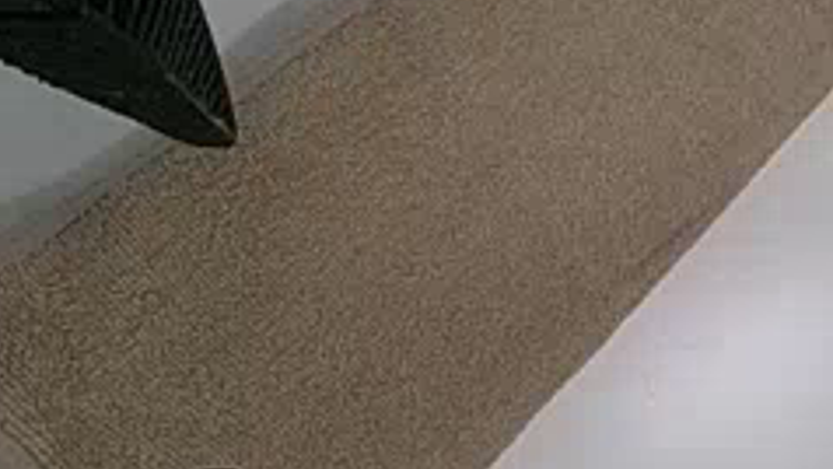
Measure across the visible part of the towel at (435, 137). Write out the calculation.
Real span: about 16.6 cm
Edges: (309, 23), (628, 312)
Apparent span = sqrt((628 - 309)^2 + (312 - 23)^2) = 430 px
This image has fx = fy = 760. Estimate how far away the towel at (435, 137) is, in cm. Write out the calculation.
Distance from the camera = focal length * real span / apparent span = 760 * 16.6 / 430 = 29.3 cm
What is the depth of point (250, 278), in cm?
25.2
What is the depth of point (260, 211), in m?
0.25
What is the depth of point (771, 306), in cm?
38.8
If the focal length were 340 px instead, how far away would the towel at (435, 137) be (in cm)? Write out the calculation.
Distance from the camera = focal length * real span / apparent span = 340 * 16.6 / 430 = 13.1 cm
